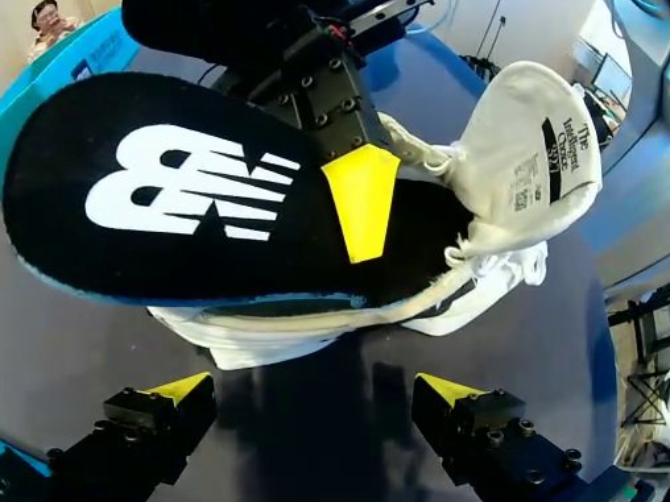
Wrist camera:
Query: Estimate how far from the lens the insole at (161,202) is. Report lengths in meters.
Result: 0.050 metres.
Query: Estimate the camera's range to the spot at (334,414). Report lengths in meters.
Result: 0.163 metres.
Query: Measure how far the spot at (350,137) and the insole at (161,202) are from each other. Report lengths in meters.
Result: 0.060 metres.
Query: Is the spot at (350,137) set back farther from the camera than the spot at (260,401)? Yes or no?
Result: No.
